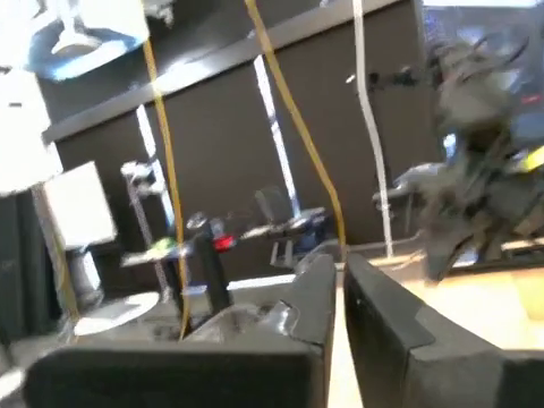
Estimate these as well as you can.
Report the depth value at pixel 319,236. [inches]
Looks like 109.4 inches.
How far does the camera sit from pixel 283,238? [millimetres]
2427 millimetres.
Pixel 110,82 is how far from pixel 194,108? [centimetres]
Roughly 103.3 centimetres.
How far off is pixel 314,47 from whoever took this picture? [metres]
Its depth is about 2.976 metres.
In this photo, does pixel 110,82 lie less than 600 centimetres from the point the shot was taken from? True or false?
True.
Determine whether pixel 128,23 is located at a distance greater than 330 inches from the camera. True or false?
False.
